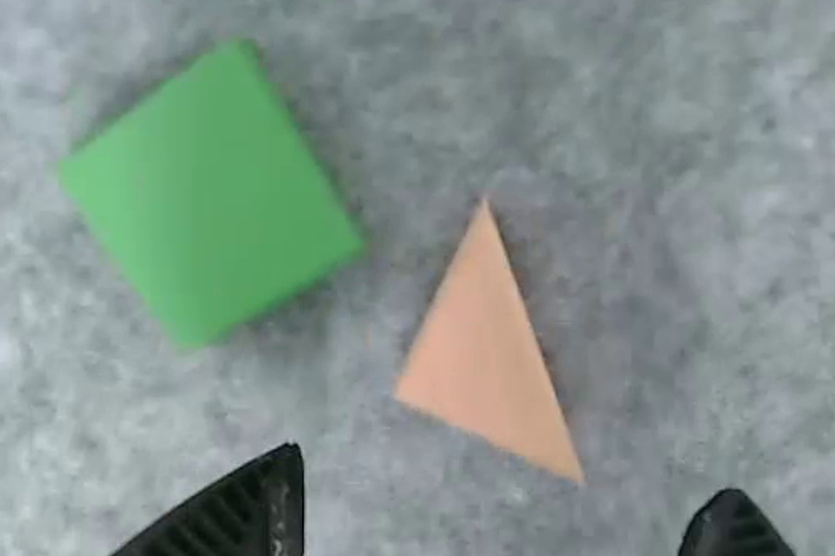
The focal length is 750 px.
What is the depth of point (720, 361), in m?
0.130
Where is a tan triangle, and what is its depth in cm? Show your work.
Location: (476, 373)
Edges: (396, 388), (535, 340)
Size in the image = √((535 - 396)² + (388 - 340)²) = 147 px
Real size ≈ 2.5 cm
Distance from the camera = focal length × real size / size in the image = 750 × 2.5 / 147 = 12.8 cm
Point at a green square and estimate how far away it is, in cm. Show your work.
Location: (206, 194)
Edges: (146, 98), (276, 302)
Size in the image = √((276 - 146)² + (302 - 98)²) = 242 px
Real size ≈ 3.7 cm
Distance from the camera = focal length × real size / size in the image = 750 × 3.7 / 242 = 11.5 cm
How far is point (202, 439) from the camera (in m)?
0.142
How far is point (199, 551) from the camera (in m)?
0.100
